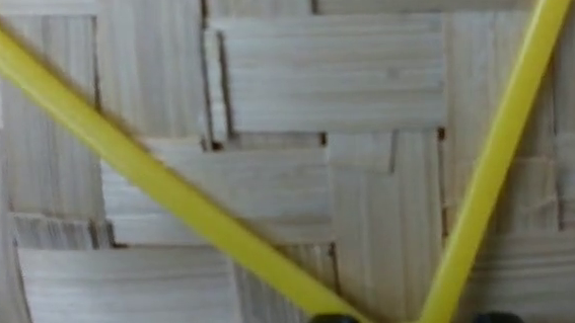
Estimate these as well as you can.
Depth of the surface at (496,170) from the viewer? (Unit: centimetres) 11.9 centimetres
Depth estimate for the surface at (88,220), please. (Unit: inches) 5.0 inches
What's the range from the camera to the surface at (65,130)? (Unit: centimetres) 12.3 centimetres
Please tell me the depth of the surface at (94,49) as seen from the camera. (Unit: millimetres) 121 millimetres
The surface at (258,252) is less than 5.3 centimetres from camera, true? no
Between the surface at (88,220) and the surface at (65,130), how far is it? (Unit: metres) 0.013 metres
